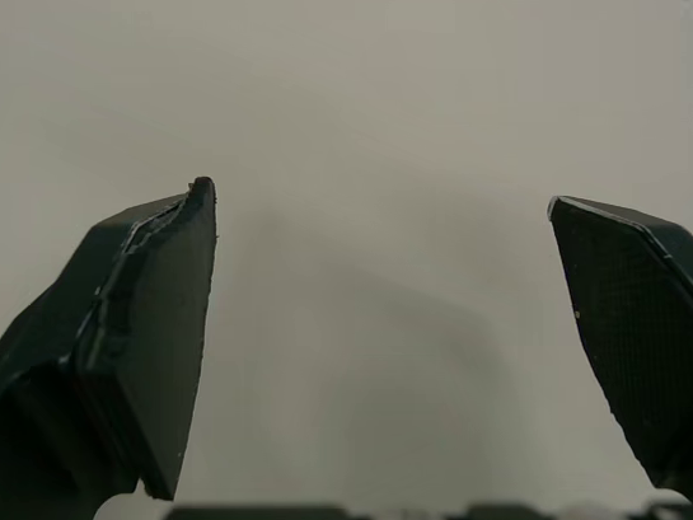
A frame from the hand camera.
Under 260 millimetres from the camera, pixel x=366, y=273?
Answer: yes
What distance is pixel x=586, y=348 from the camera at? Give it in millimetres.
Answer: about 85 millimetres
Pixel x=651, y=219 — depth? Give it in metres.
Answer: about 0.072 metres
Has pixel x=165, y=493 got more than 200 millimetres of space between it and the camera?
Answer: no
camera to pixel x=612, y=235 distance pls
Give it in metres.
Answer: about 0.076 metres
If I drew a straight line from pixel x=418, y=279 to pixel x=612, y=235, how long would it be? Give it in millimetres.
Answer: about 42 millimetres
